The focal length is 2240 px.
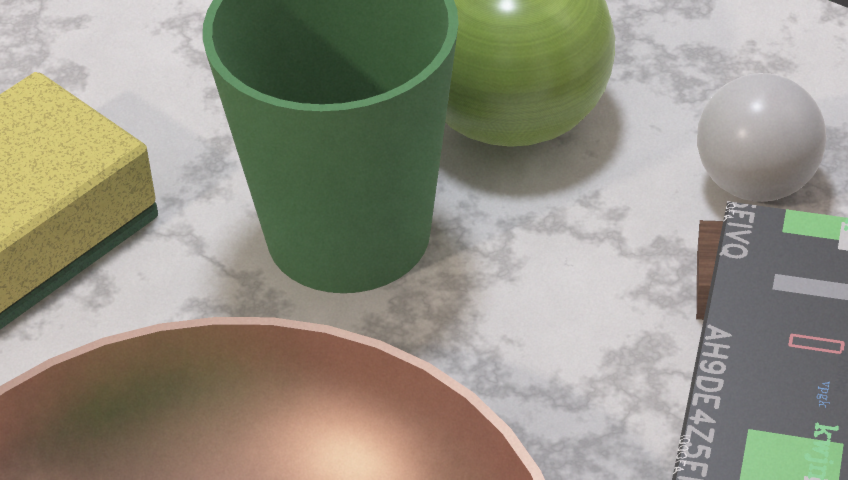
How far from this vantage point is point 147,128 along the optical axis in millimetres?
794

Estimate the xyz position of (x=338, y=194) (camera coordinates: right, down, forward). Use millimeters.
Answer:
(-26, -14, 693)

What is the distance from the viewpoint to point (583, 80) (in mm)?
746

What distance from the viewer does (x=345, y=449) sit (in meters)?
0.67

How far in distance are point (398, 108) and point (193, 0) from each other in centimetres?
19.7

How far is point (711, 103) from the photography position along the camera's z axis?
74.3cm

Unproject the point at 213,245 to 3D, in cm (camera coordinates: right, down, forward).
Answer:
(-7.1, 0.2, 75.3)

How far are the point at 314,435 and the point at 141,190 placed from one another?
0.12m

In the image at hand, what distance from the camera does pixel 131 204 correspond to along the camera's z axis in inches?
29.44

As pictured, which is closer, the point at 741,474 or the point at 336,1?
the point at 741,474

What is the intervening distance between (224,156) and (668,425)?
7.56 inches

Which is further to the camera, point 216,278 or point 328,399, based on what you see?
point 216,278

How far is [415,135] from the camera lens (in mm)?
687

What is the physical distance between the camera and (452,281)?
73.7 centimetres

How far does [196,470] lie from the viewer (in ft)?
2.20

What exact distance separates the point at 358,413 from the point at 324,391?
1.2 centimetres

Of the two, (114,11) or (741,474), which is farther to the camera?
(114,11)

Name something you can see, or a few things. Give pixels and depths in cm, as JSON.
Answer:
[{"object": "cup", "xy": [340, 158], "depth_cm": 67.9}]
